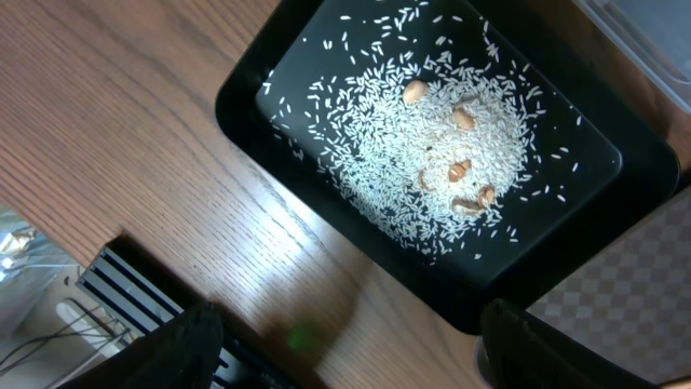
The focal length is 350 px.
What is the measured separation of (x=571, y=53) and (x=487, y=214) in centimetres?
12.5

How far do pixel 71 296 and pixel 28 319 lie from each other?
0.293 meters

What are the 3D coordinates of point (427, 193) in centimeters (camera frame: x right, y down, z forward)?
(6.3, -0.1, 27.9)

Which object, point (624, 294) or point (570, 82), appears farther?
point (624, 294)

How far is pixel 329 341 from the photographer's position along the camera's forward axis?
1.106 ft

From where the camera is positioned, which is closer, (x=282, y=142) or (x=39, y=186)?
(x=282, y=142)

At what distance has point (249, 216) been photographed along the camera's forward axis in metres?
0.307

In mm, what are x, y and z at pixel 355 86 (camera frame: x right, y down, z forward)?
(6, -81, 262)

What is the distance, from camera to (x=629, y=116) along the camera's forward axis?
0.718ft

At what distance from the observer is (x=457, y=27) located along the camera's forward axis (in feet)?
0.799

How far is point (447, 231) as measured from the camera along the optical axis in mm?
287

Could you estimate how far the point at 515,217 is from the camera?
0.913 ft

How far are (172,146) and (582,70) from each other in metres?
0.308

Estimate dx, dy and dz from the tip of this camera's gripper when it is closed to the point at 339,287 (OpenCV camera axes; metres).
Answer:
(-0.007, 0.050, 0.223)

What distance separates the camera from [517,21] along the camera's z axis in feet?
0.737

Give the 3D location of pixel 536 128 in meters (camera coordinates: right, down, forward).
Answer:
(0.138, -0.049, 0.257)

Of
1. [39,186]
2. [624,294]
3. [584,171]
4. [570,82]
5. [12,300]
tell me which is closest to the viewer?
[570,82]

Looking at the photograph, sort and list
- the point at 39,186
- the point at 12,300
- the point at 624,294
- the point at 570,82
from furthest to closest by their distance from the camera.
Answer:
1. the point at 12,300
2. the point at 39,186
3. the point at 624,294
4. the point at 570,82

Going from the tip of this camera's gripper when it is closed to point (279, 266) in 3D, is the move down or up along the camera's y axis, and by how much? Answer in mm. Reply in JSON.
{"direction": "down", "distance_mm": 31}

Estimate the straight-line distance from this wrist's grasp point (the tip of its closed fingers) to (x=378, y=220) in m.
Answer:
0.198

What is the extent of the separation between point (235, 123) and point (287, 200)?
76 mm

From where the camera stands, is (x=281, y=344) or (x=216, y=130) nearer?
(x=216, y=130)

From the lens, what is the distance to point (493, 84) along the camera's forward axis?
251 millimetres

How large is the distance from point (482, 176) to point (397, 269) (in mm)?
96

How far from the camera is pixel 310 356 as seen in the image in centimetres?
34.5

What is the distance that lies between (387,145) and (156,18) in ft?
0.663

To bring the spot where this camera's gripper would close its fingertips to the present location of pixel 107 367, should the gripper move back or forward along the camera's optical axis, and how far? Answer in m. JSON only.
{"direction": "back", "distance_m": 0.032}
